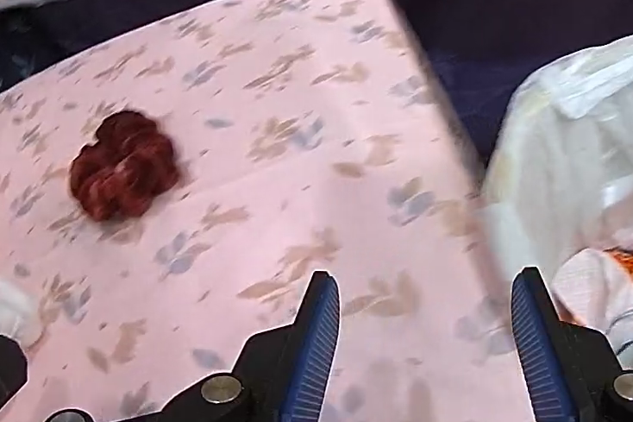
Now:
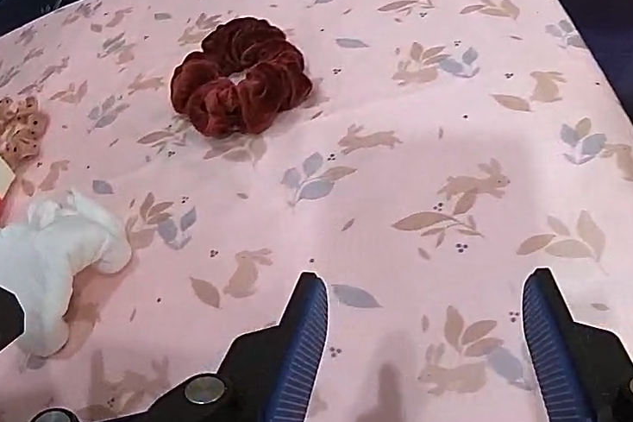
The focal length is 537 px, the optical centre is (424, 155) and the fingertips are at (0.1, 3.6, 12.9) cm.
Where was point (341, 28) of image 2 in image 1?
[212, 108]
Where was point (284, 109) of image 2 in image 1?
[158, 192]
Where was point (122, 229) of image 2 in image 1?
[37, 307]
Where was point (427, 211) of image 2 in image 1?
[267, 280]
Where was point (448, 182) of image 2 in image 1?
[287, 251]
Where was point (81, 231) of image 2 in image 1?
out of view
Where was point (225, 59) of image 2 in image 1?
[110, 150]
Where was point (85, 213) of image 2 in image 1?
[3, 296]
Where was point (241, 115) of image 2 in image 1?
[120, 202]
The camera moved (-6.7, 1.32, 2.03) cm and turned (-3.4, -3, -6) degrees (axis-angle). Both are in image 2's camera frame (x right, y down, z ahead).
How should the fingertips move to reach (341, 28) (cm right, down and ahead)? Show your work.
Same point in image 1: (212, 108)
Lens distortion: too large to triangulate
Depth by eye ≈ 31.6 cm
Right of the camera ≈ -5.0 cm
Down from the camera ≈ -7.7 cm
Offset = (right, down, depth) - fingertips = (-5.0, -7.7, 31.6) - (0.1, 3.6, 12.9) = (-5.1, -11.3, 18.7) cm
Would closing now pinch that exact spot? no
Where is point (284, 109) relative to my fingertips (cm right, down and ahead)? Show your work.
Same point in image 1: (158, 192)
Lens distortion: too large to triangulate
Depth by eye ≈ 27.4 cm
Right of the camera ≈ -7.3 cm
Down from the camera ≈ -2.4 cm
Offset = (right, down, depth) - fingertips = (-7.3, -2.4, 27.4) - (0.1, 3.6, 12.9) = (-7.4, -6.0, 14.5) cm
Would closing now pinch that exact spot? no
